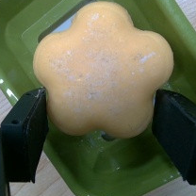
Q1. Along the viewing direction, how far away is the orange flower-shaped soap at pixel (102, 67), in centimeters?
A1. Roughly 7.5 centimeters.

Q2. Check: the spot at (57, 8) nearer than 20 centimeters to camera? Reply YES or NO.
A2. YES.

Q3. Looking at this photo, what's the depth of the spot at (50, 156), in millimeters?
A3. Roughly 104 millimeters.

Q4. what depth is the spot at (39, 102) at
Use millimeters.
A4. Roughly 80 millimeters.

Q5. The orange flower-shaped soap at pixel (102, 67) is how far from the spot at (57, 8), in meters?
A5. Roughly 0.071 meters.

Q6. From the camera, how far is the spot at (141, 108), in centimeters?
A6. Roughly 7.9 centimeters.

